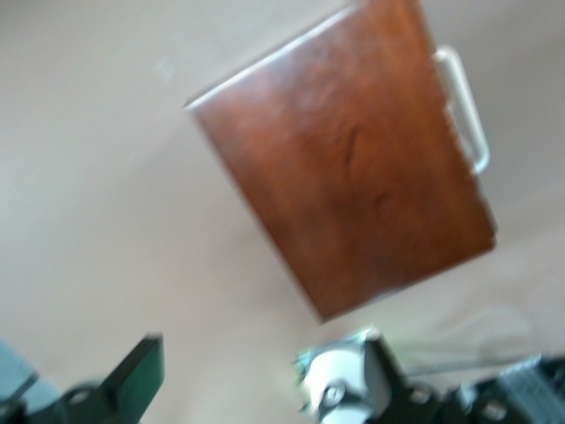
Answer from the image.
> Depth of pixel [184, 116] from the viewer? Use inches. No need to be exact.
23
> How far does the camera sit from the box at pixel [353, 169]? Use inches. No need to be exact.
16
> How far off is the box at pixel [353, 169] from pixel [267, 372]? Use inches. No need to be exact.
23
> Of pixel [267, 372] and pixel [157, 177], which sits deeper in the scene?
pixel [267, 372]
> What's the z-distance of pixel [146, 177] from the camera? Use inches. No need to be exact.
25
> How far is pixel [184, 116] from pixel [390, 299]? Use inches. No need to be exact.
21
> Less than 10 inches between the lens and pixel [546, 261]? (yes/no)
no
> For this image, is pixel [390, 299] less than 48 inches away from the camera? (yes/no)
yes
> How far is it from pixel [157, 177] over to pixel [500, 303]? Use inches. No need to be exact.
29
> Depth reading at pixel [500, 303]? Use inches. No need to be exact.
28
